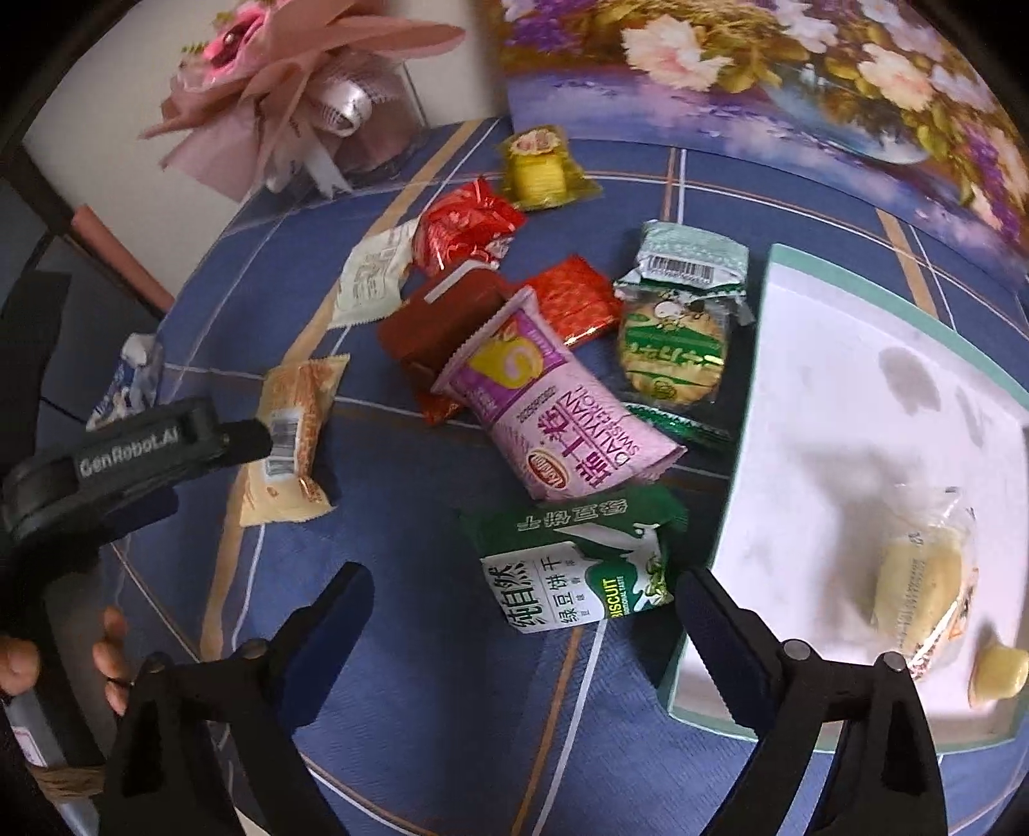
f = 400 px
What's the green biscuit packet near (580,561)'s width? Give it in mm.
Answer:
around 61 millimetres
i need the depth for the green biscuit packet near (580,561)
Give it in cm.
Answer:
around 12.6 centimetres
